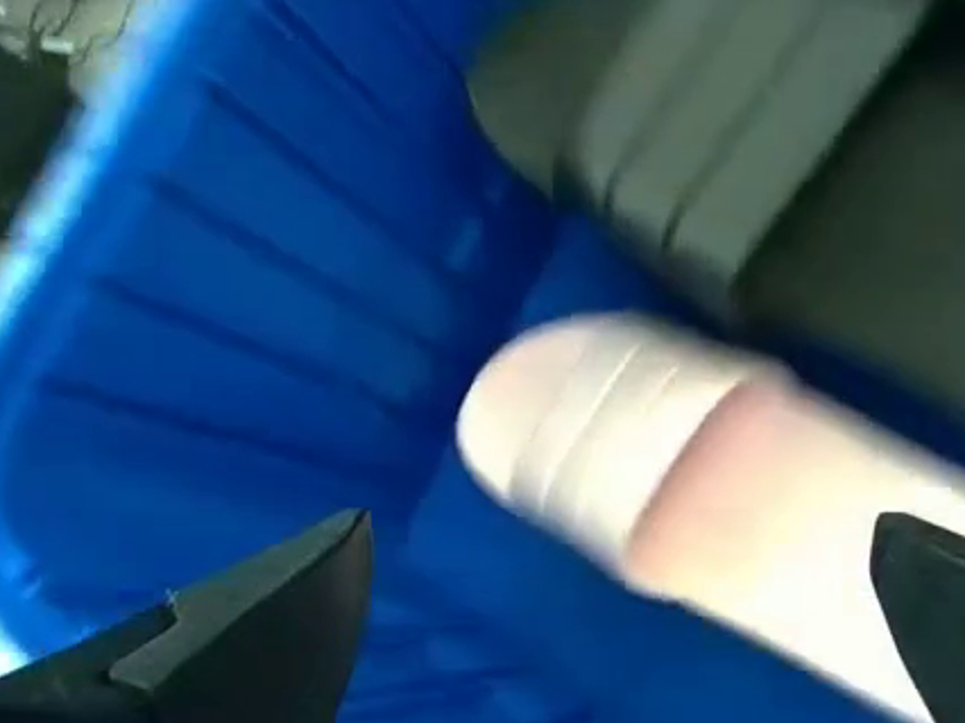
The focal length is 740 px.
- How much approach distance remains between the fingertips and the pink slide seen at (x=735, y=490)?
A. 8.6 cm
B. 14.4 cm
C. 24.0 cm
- B. 14.4 cm
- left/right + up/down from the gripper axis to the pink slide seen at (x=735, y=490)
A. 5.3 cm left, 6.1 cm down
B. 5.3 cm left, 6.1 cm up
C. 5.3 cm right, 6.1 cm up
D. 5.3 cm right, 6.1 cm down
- D. 5.3 cm right, 6.1 cm down
